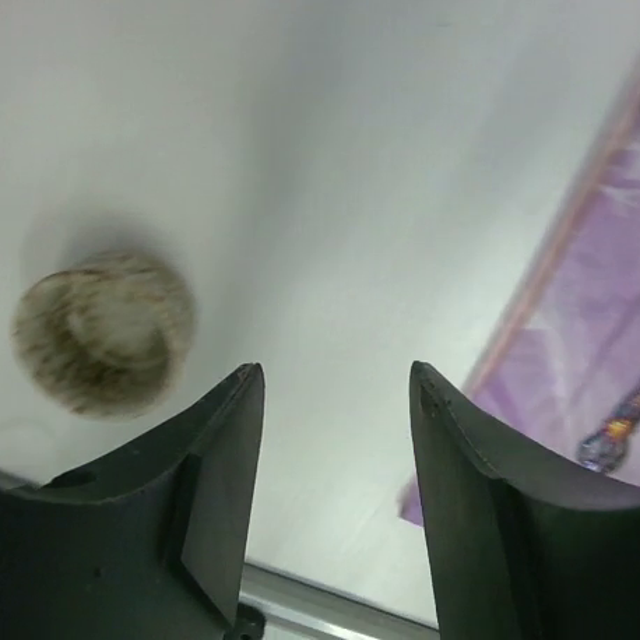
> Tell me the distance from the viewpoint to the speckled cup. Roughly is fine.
262 millimeters
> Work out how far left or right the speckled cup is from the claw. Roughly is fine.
Left by 111 millimeters
